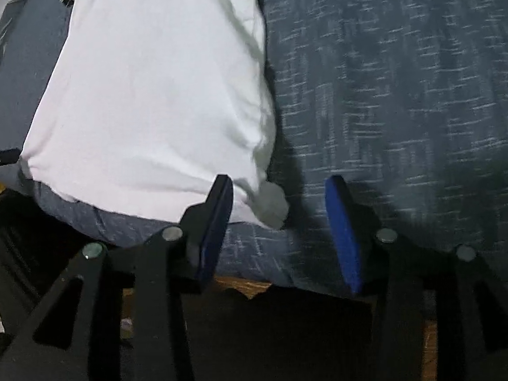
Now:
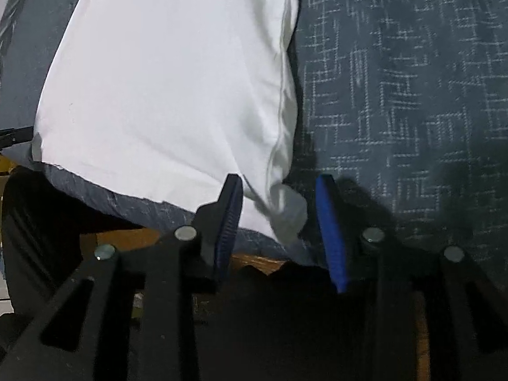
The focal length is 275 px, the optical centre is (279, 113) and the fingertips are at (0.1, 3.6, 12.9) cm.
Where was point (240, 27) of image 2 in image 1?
[219, 56]
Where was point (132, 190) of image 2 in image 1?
[119, 207]
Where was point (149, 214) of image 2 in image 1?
[135, 239]
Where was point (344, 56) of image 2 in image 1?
[311, 89]
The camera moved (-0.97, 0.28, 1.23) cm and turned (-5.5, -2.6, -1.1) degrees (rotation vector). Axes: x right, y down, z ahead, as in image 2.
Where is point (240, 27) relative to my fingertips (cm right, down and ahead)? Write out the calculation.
Same point in image 1: (219, 56)
Lens distortion: small
Without the rotation = (219, 56) rotated by (5.5, 2.6, 1.1) degrees = (232, 27)
Disparity in x = 232 - 240 = -8 px, too small to triangulate
Depth by eye ≈ 18.5 cm
Right of the camera ≈ -2.7 cm
Down from the camera ≈ -6.1 cm
From the fingertips = (right, down, depth) - fingertips = (-2.7, -6.1, 18.5) - (0.1, 3.6, 12.9) = (-2.8, -9.7, 5.6) cm
Would the fingertips close on that exact spot? no
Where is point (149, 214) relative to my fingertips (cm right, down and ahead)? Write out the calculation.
Same point in image 1: (135, 239)
Lens distortion: too large to triangulate
Depth by eye ≈ 21.3 cm
Right of the camera ≈ -11.5 cm
Down from the camera ≈ 8.9 cm
From the fingertips = (right, down, depth) - fingertips = (-11.5, 8.9, 21.3) - (0.1, 3.6, 12.9) = (-11.6, 5.3, 8.4) cm
Would the fingertips close on that exact spot? no
